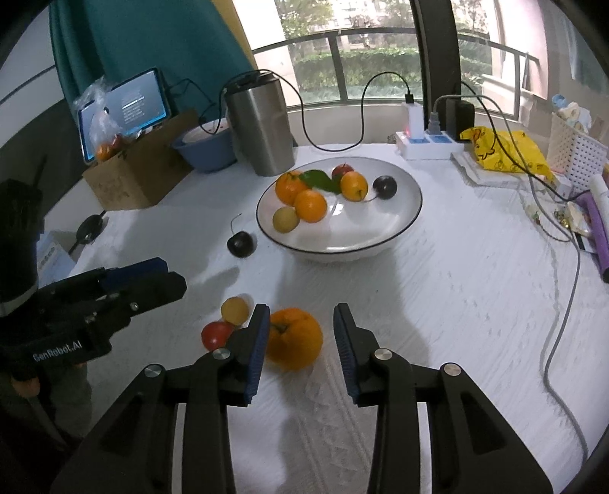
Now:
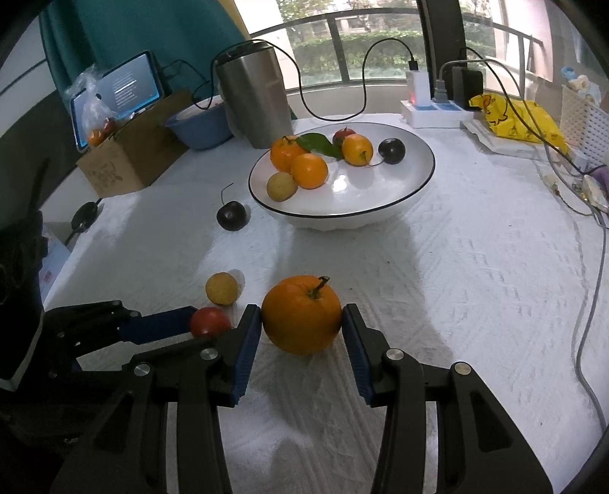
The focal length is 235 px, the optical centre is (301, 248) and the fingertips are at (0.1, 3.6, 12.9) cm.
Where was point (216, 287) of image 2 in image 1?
[231, 310]
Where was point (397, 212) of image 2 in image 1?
[387, 247]
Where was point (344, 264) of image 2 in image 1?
[340, 292]
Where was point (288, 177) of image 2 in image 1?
[291, 211]
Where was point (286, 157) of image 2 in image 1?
[290, 192]
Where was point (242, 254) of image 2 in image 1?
[250, 279]
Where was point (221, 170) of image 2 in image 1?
[226, 195]
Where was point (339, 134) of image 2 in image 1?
[338, 170]
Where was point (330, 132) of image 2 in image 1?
[330, 166]
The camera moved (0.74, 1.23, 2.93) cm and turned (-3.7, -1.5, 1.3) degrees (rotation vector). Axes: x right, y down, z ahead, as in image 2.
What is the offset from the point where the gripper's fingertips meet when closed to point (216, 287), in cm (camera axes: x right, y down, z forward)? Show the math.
Match in image 1: (231, 310)
Lens distortion: small
With the camera's turn undone = (231, 310) rotated by (3.7, 1.5, -1.3) degrees = (240, 295)
Parallax in x = 240 − 216 = 24 px
Pixels from centre = 240 − 301 = -61 px
Depth = (focal length × move right − pixels from centre × move ahead) ÷ parallax = (235 × 0.74 − (-61) × 2.93) ÷ 24 = (173.9 − (-178.73)) ÷ 24 = 352.63 ÷ 24 = 14.7 cm
Right of the camera ≈ -5.6 cm
Down from the camera ≈ 2.6 cm
From the fingertips = (right, down, depth) − fingertips = (-5.6, 2.6, 14.7) − (0.1, 3.6, 12.9) = (-5.7, -1.0, 1.8) cm
Between the fingers? no
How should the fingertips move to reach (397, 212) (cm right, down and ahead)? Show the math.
Match in image 1: (387, 247)
Lens distortion: too large to triangulate
Estimated depth ≈ 15.9 cm
Right of the camera ≈ 7.0 cm
Down from the camera ≈ -2.6 cm
From the fingertips = (right, down, depth) − fingertips = (7.0, -2.6, 15.9) − (0.1, 3.6, 12.9) = (6.9, -6.2, 3.0) cm
Between the fingers? no
